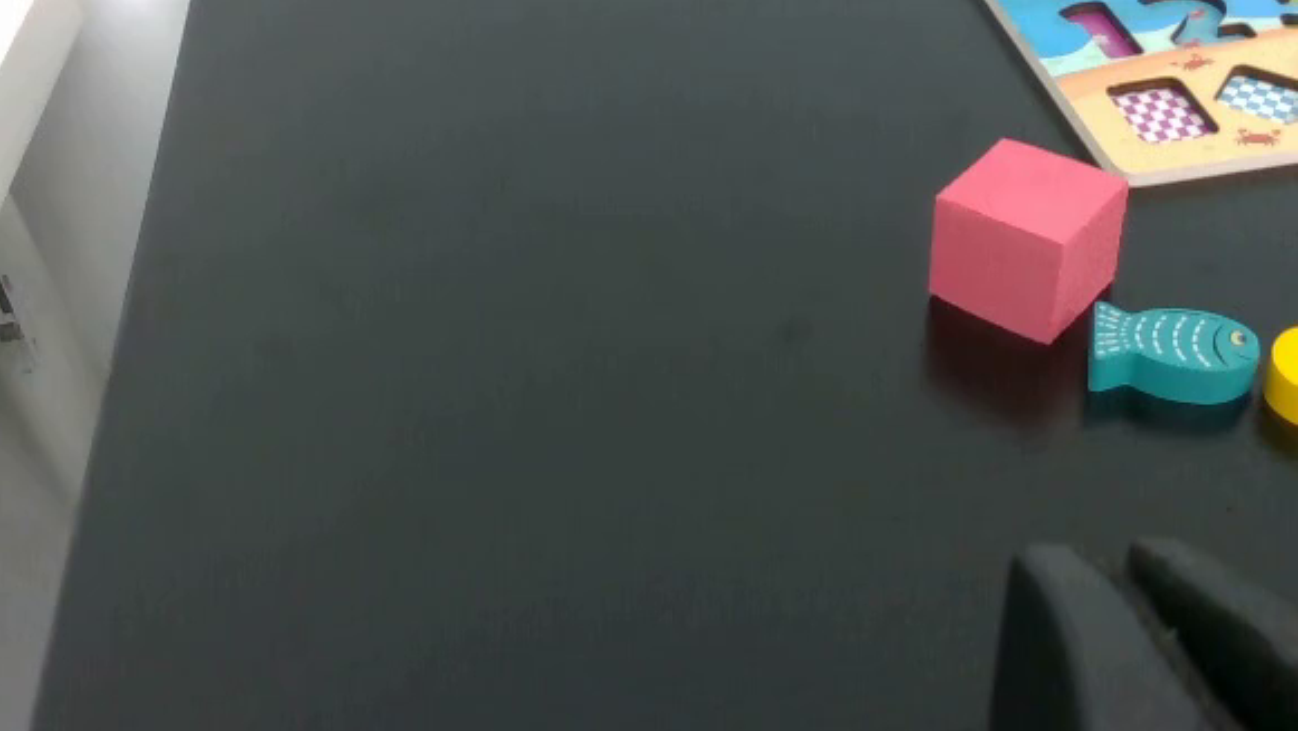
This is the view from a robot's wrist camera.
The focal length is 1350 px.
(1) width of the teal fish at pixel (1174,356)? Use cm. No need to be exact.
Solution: 2 cm
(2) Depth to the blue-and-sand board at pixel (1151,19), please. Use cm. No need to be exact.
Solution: 43 cm
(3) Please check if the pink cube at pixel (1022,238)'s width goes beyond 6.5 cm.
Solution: no
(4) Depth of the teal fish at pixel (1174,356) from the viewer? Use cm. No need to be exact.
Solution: 30 cm
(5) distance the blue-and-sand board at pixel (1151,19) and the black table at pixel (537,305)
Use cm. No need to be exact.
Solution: 23 cm
